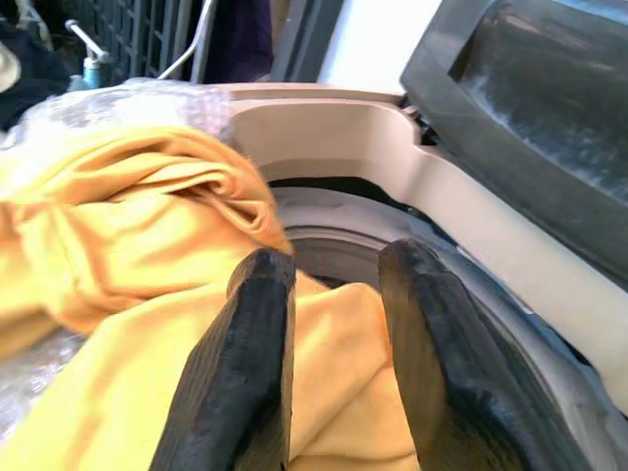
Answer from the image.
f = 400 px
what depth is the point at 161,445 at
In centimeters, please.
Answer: 5.6
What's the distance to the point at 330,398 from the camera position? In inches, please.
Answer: 4.8
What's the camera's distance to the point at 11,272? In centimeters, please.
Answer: 14.6
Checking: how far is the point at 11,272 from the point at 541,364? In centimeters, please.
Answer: 41.1
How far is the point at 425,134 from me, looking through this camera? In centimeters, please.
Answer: 44.2
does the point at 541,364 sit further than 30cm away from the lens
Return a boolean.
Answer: true
